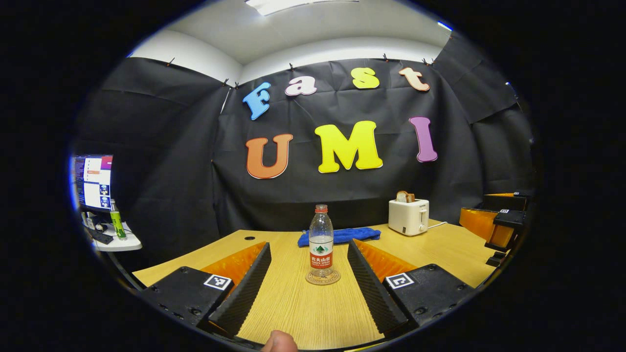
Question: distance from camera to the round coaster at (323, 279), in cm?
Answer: 29.7cm

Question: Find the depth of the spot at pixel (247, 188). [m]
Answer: 0.818m

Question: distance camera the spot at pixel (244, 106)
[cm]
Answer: 96.2cm

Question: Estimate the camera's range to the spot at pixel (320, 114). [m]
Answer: 0.823m

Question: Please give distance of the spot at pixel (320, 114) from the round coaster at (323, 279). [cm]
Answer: 86.7cm

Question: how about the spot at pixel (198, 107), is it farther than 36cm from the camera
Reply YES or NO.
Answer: YES

